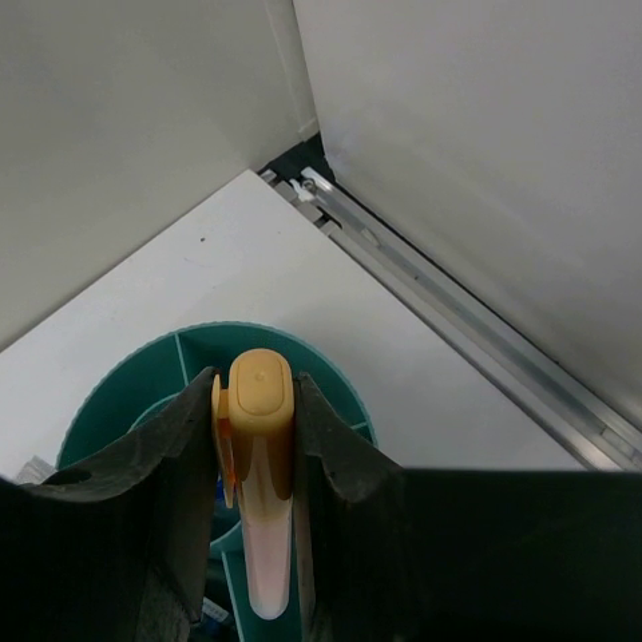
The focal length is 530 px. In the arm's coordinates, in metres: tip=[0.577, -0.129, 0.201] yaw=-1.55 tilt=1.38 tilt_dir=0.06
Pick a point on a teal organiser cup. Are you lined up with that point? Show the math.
Teal organiser cup: pixel (135, 391)
Where the gripper would land if lowered vertically: (255, 384)
Offset right in the picture ≈ -0.094 m
Offset up in the picture ≈ 0.045 m
Picture right, in the arm's axes = (cos(yaw), sin(yaw)) = (cos(-1.55), sin(-1.55)) = (0.021, -1.000)
Picture up, in the arm's axes = (-sin(yaw), cos(yaw)) = (1.000, 0.021)
Move = offset right * picture right + offset up * picture up = -0.094 * (0.021, -1.000) + 0.045 * (1.000, 0.021) = (0.043, 0.095) m
Goal = tip + move = (0.577, -0.129) + (0.043, 0.095) = (0.620, -0.034) m
Length of the move = sqrt(0.043^2 + 0.095^2) = 0.104 m
Lined up (within 0.02 m)? 0.104 >= 0.02, so no
